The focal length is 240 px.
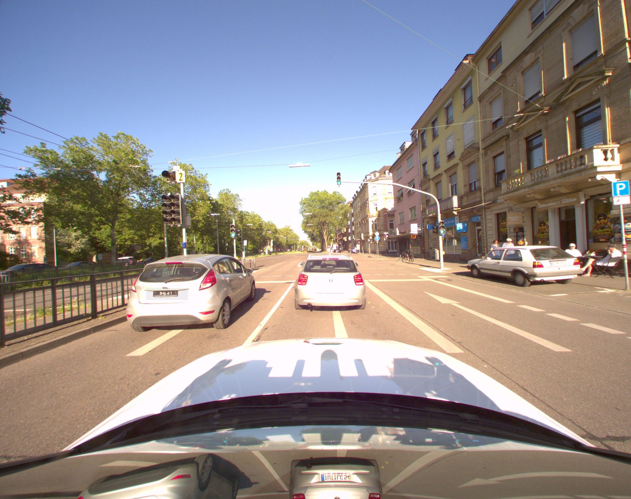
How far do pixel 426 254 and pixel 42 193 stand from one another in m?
40.4

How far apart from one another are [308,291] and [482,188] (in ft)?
54.3

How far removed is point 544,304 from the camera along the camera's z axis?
6.03 metres

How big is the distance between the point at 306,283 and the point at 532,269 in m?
8.03

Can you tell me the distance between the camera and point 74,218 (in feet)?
85.5

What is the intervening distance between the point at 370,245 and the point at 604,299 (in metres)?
47.5

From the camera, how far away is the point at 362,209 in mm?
60658

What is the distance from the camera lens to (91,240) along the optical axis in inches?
1902

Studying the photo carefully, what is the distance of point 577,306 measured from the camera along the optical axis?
5780 mm

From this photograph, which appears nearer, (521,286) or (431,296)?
(431,296)

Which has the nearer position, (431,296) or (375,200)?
(431,296)

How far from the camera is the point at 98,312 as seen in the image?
506 cm

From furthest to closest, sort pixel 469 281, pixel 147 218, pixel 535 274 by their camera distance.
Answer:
pixel 147 218
pixel 469 281
pixel 535 274

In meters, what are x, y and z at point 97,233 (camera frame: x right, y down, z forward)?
(-45.10, -2.96, 47.77)

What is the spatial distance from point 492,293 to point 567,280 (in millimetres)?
3188

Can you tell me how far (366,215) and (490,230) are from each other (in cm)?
3931

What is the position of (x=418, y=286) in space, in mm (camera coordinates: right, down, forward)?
(3835, 1463, 9160)

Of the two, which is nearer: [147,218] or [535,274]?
[535,274]

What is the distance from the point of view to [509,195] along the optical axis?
12.7 m

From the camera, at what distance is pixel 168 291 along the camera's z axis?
4256 mm

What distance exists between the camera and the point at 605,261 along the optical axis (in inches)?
351

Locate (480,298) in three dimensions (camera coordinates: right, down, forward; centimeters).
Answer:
(468, 145, 689)

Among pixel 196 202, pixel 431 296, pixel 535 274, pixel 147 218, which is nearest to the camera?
pixel 431 296
